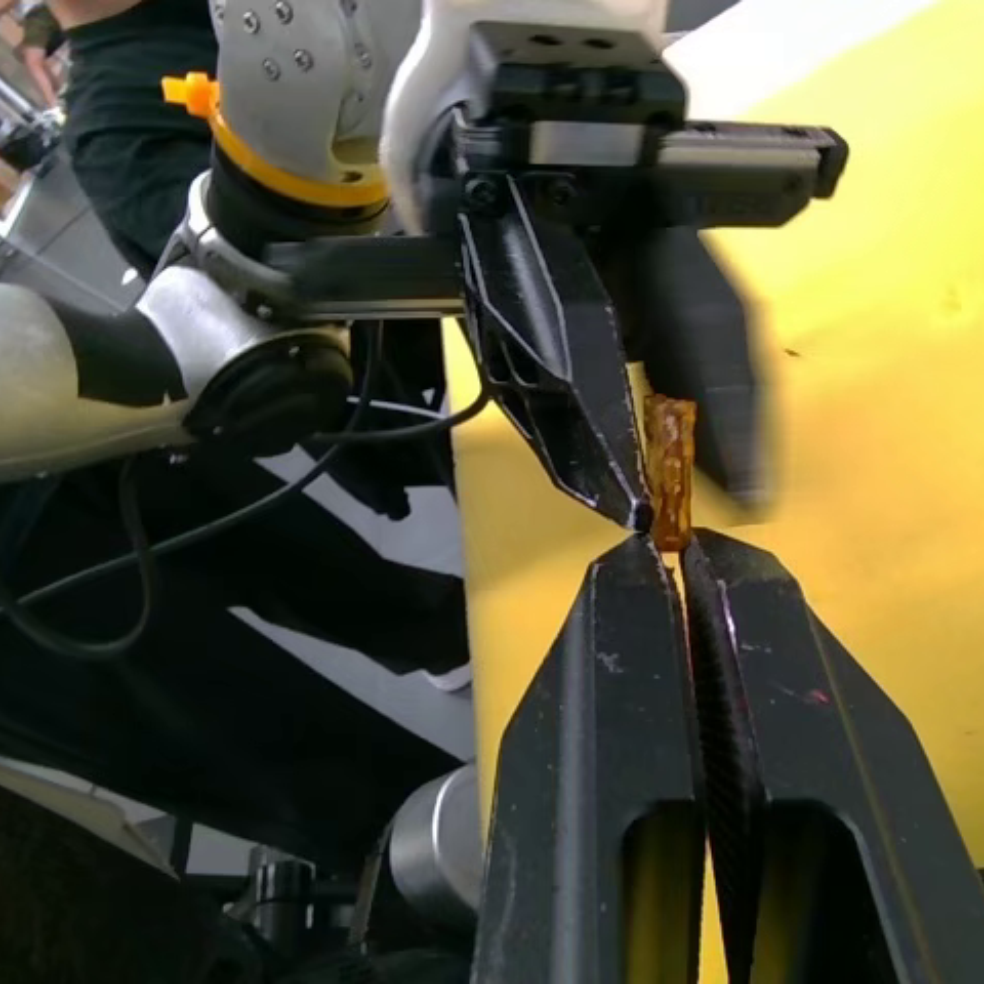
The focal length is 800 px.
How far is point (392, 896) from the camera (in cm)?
43.5
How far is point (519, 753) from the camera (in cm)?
6.4
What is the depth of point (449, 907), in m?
0.408
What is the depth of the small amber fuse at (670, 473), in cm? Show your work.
Real span ≈ 2.0 cm
Edge pixels: (670, 398), (670, 552)
Span in the image = 552 - 398 = 154 px
Depth = focal length × real span / span in the image = 800 × 2.0 / 154 = 10.4 cm
